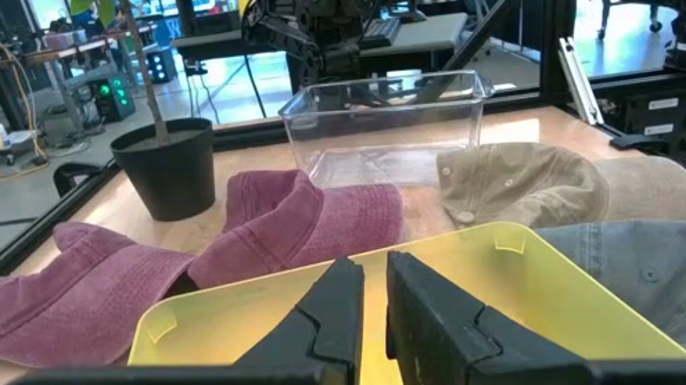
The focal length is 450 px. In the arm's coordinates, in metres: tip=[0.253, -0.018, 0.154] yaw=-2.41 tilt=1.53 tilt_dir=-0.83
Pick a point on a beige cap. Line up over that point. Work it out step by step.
Beige cap: at (556, 194)
Going straight down, the gripper lands: below the image
Gap right in the image ≈ 0.161 m
Gap up in the image ≈ 0.239 m
Image right, in the arm's axes = (cos(yaw), sin(yaw)) = (cos(-2.41), sin(-2.41)) = (-0.744, -0.668)
Image up, in the arm's axes = (-sin(yaw), cos(yaw)) = (0.668, -0.744)
Move = gap right × image right + gap up × image up = 0.161 × (-0.744, -0.668) + 0.239 × (0.668, -0.744) = (0.040, -0.285) m
New position = tip + move = (0.253, -0.018) + (0.040, -0.285) = (0.293, -0.303) m
Length of the move = √(0.040² + (-0.285)²) = 0.288 m
Lined up to begin with (within 0.02 m)? 0.288 ≥ 0.02, so no
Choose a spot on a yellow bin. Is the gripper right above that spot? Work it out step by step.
Yellow bin: at (200, 328)
Going straight down, the gripper lands: below the image
Gap right in the image ≈ -0.116 m
Gap up in the image ≈ 0.147 m
Image right, in the arm's axes = (cos(yaw), sin(yaw)) = (cos(-2.41), sin(-2.41)) = (-0.744, -0.668)
Image up, in the arm's axes = (-sin(yaw), cos(yaw)) = (0.668, -0.744)
Move = gap right × image right + gap up × image up = -0.116 × (-0.744, -0.668) + 0.147 × (0.668, -0.744) = (0.184, -0.032) m
New position = tip + move = (0.253, -0.018) + (0.184, -0.032) = (0.437, -0.050) m
Length of the move = √(0.184² + (-0.032)²) = 0.187 m
Lined up (within 0.02 m)? 0.187 ≥ 0.02, so no
